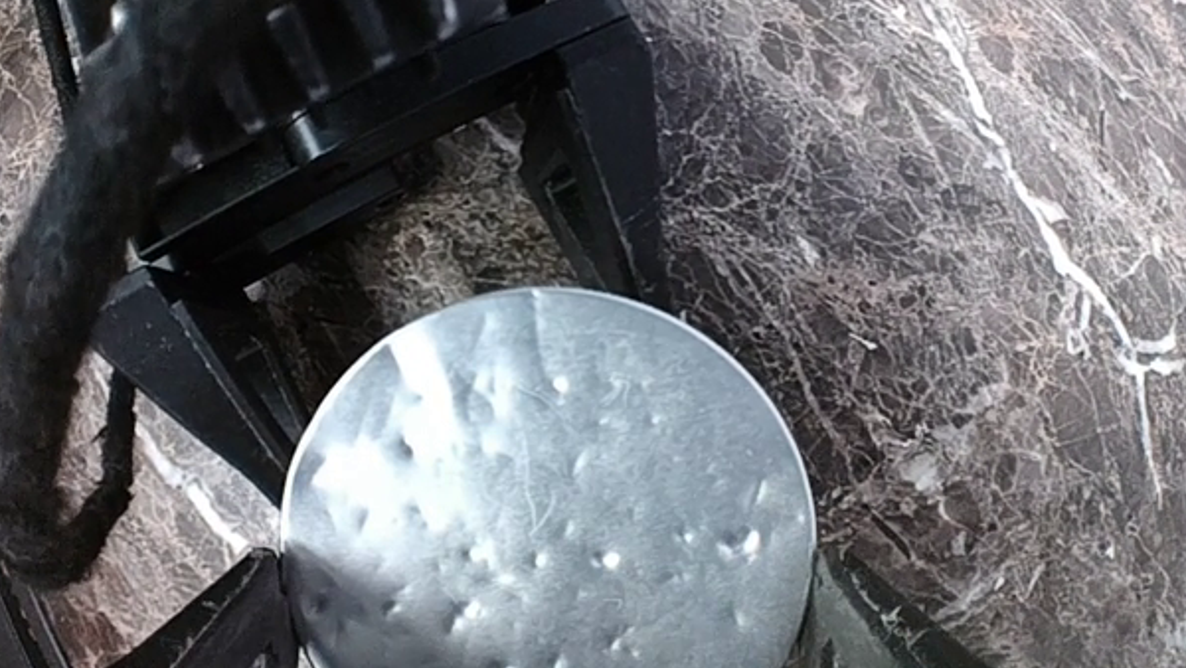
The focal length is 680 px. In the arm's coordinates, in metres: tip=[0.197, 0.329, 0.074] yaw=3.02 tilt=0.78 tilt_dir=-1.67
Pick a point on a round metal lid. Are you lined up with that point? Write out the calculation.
Round metal lid: at (548, 506)
Going straight down, the gripper lands at: (547, 594)
Error right in the picture ≈ 0.000 m
Error up in the picture ≈ 0.014 m
Picture right, in the arm's axes = (cos(yaw), sin(yaw)) = (cos(3.02), sin(3.02)) = (-0.993, 0.121)
Picture up, in the arm's axes = (-sin(yaw), cos(yaw)) = (-0.121, -0.993)
Move = error right * picture right + error up * picture up = 0.000 * (-0.993, 0.121) + 0.014 * (-0.121, -0.993) = (-0.002, -0.014) m
New position = tip + move = (0.197, 0.329) + (-0.002, -0.014) = (0.195, 0.315) m
Distance to move = sqrt((-0.002)^2 + (-0.014)^2) = 0.014 m
Lined up (within 0.02 m)? 0.014 < 0.02, so yes
